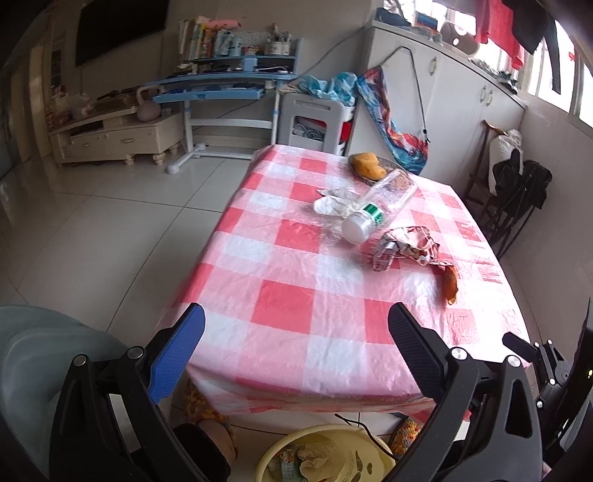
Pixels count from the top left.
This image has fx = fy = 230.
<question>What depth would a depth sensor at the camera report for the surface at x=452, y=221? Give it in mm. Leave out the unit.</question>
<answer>388</answer>
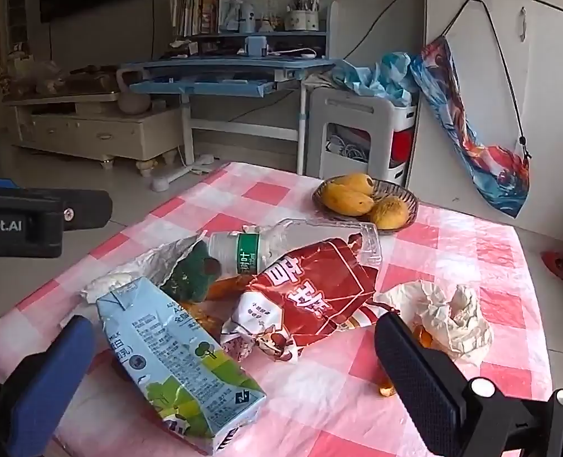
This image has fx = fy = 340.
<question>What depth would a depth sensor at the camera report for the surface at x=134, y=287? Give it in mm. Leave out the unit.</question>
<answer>218</answer>
